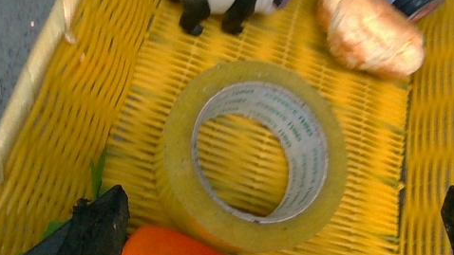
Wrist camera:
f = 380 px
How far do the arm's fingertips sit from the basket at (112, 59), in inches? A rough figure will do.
approx. 7 in

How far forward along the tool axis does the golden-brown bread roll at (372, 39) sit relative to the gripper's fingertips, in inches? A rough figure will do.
approx. 7 in

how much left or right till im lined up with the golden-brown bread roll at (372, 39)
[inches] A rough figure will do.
right by 3 in

